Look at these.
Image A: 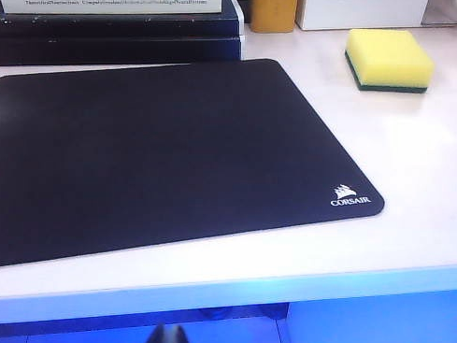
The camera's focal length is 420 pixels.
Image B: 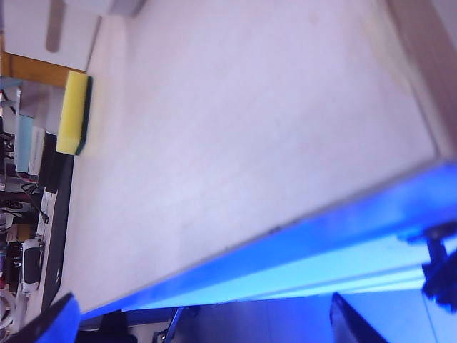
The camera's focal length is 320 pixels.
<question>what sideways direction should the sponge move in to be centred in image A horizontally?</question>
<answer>left</answer>
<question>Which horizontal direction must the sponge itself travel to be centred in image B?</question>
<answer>right</answer>
